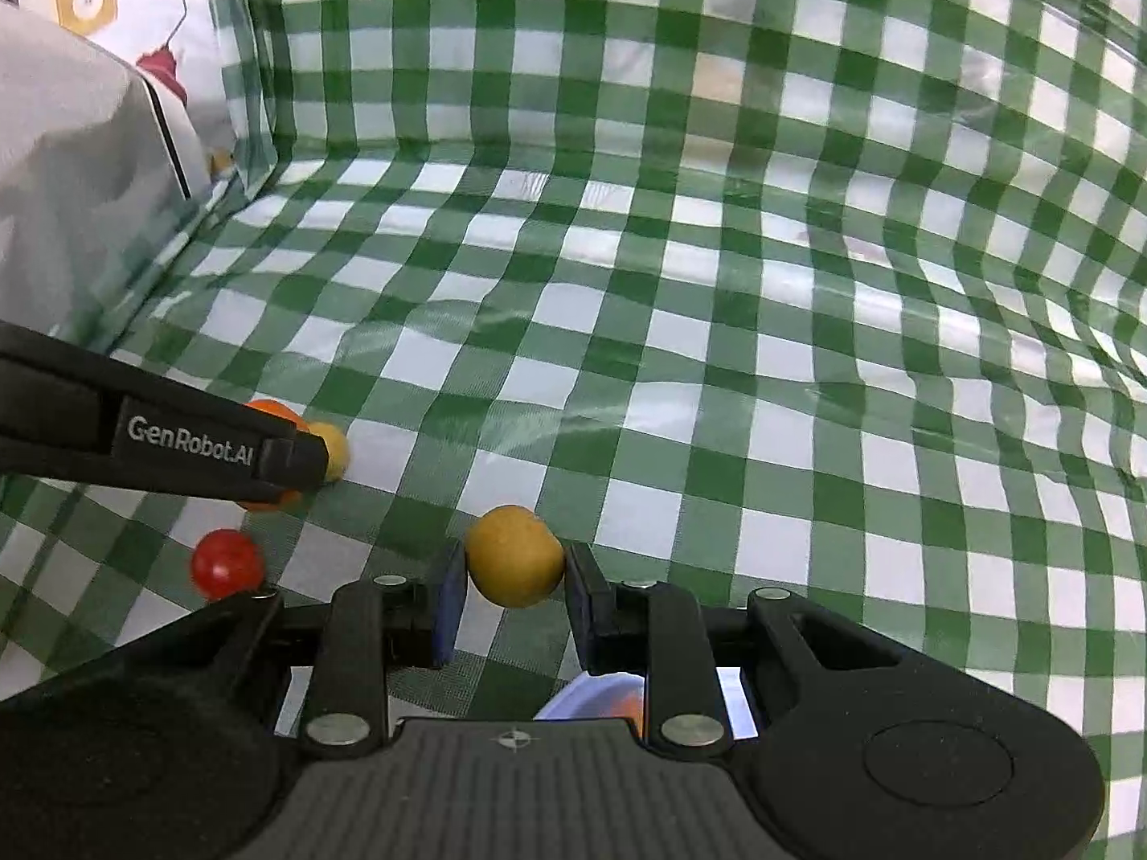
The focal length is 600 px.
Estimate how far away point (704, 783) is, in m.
0.05
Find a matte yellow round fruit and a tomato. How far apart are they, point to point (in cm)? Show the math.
Matte yellow round fruit: pixel (514, 555), depth ≈ 12.4 cm
Tomato: pixel (224, 559), depth ≈ 20.5 cm
Difference across the image ≈ 11.4 cm
Depth difference = 20.5 - 12.4 = 8.1 cm
Distance = sqrt(difference across the image^2 + depth difference^2) = sqrt(11.4^2 + 8.1^2) = 14.0 cm
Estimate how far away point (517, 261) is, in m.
0.33
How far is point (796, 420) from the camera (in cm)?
26.3
